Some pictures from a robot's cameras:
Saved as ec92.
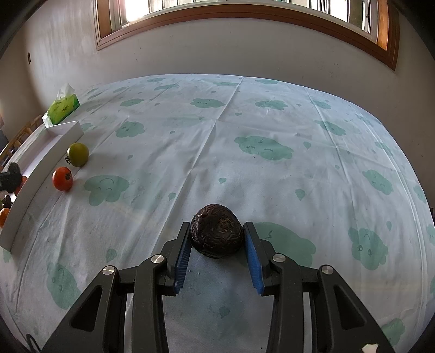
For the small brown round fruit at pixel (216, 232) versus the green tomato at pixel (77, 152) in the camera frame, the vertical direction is down.
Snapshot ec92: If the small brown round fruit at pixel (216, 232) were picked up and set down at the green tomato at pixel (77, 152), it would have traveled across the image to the left.
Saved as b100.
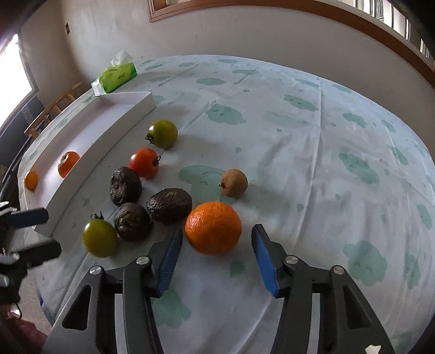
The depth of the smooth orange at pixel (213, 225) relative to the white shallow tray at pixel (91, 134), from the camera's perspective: closer.
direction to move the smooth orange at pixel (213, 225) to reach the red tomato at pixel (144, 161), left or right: left
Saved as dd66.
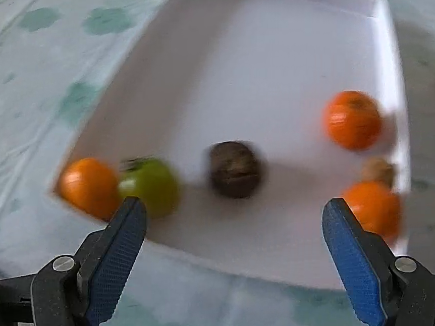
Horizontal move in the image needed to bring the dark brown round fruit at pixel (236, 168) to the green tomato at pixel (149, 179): left.
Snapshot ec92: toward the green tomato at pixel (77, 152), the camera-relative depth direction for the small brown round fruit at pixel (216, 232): farther
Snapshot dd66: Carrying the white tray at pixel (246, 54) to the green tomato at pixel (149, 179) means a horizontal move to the left in the frame.
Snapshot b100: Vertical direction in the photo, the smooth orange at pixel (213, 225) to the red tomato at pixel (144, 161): up.
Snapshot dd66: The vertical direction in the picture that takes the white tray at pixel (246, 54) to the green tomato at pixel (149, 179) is down.
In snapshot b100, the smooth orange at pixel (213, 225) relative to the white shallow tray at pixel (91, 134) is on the right.
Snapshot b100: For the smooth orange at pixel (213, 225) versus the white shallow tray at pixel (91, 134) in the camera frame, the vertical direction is down.
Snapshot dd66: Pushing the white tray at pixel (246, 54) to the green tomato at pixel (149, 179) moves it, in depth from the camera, closer
